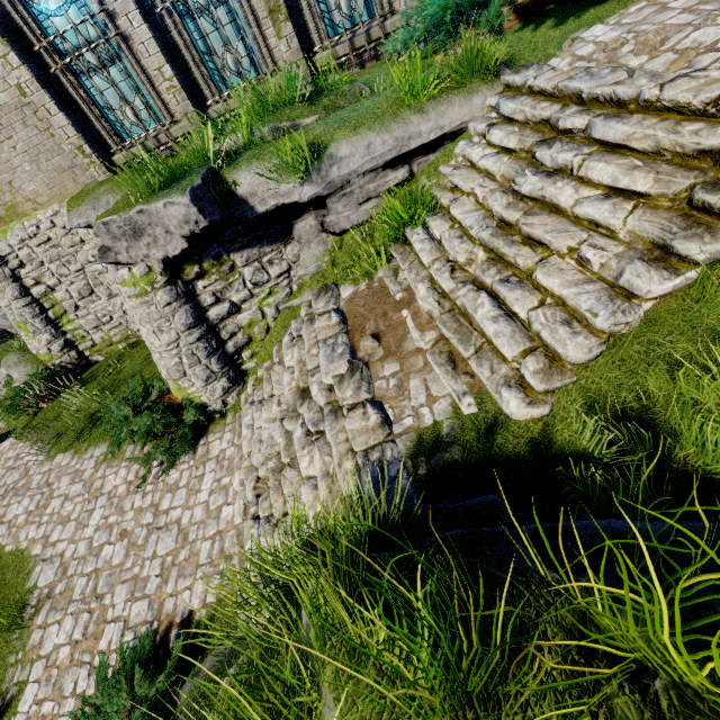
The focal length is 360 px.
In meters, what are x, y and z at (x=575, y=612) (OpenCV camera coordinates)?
(0.95, 1.11, 1.58)

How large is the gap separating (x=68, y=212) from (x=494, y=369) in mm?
10619

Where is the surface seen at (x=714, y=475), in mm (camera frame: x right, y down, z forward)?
(2340, 760, 2373)

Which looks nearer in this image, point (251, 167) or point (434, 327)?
point (434, 327)

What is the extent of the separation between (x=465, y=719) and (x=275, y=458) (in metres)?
4.67

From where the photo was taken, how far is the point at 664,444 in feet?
8.50

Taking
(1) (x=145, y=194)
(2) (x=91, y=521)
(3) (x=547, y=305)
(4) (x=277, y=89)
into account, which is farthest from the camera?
(2) (x=91, y=521)

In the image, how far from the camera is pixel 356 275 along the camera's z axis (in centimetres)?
630

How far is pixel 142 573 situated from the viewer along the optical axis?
631 cm

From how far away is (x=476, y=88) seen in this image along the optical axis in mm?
5695

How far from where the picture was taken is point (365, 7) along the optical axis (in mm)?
8438

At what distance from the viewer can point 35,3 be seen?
7938mm

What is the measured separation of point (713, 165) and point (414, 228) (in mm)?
3623

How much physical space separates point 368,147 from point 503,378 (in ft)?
14.4

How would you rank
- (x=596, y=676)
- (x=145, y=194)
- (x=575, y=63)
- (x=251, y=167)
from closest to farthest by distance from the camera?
(x=596, y=676)
(x=575, y=63)
(x=145, y=194)
(x=251, y=167)

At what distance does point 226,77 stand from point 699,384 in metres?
11.0

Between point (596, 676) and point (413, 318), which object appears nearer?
point (596, 676)

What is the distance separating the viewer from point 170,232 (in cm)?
605

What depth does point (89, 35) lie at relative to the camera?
8.34 m

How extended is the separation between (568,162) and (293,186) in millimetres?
4100

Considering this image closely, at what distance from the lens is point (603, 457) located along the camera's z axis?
2.62 meters

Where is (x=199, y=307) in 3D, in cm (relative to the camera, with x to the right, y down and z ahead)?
(-329, -107, 739)
